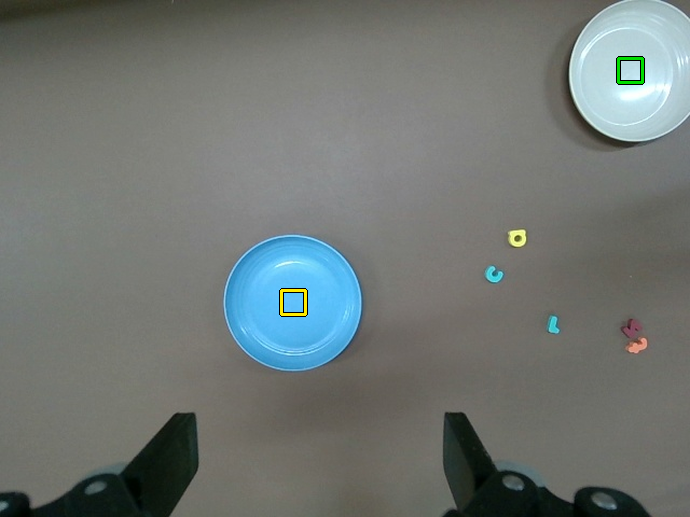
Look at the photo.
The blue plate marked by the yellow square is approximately 19.8 centimetres in width.
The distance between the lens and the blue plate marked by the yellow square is 61.9 centimetres.
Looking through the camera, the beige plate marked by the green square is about 60.2 centimetres away.
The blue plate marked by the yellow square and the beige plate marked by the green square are 59.9 centimetres apart.
